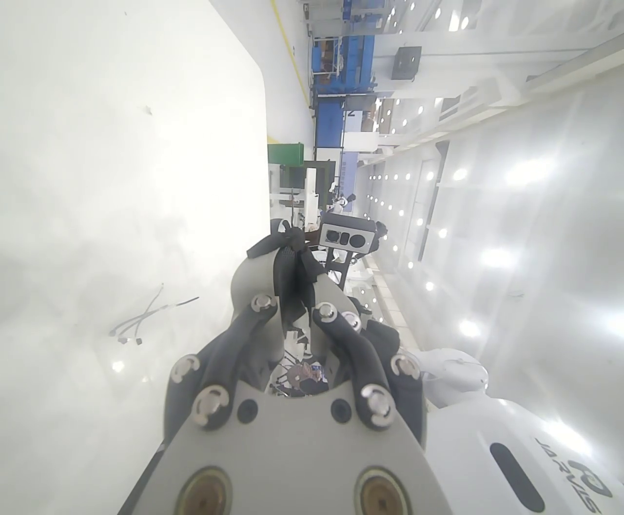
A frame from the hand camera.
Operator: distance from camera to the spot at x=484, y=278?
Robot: The camera is 4019 mm from the spot at x=484, y=278.
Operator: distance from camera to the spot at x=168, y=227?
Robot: The camera is 289 mm from the spot at x=168, y=227.
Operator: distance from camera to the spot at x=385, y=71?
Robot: The camera is 4166 mm from the spot at x=385, y=71.
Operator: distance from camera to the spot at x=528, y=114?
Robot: The camera is 3429 mm from the spot at x=528, y=114.
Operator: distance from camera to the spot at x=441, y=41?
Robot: The camera is 3608 mm from the spot at x=441, y=41.
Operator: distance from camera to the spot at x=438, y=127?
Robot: The camera is 4762 mm from the spot at x=438, y=127.
